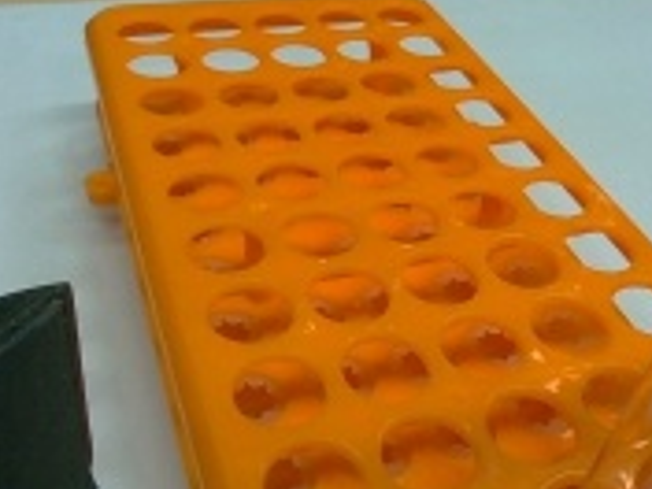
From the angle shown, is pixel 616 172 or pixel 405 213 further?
pixel 616 172

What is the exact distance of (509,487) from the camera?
14.4 centimetres

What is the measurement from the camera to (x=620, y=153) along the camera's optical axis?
0.326 metres

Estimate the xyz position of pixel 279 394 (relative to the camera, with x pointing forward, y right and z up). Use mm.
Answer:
(166, -9, -31)

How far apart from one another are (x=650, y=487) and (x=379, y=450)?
0.163 feet

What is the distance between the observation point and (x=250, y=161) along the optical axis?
0.721 feet

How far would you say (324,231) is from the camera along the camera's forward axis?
0.203 metres

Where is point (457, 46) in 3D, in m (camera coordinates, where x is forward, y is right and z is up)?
(0.283, 0.047, 0.069)

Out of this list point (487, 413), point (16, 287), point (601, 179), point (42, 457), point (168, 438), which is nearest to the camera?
point (42, 457)

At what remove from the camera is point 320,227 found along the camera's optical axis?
20.4 cm

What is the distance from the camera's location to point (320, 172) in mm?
218

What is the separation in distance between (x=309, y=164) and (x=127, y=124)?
0.052 m

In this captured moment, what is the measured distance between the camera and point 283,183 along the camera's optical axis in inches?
8.55

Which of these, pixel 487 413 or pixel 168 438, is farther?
pixel 168 438

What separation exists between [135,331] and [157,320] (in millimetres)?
61

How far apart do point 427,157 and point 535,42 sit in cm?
19.6

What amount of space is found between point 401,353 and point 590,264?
71 millimetres

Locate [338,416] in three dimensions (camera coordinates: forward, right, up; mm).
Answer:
(155, 3, -33)

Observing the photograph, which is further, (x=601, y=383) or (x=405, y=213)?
(x=405, y=213)

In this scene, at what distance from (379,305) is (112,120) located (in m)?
0.099

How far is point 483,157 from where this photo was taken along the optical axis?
228mm

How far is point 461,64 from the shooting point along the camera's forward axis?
273 mm

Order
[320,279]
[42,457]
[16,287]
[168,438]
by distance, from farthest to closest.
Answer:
[16,287]
[168,438]
[320,279]
[42,457]
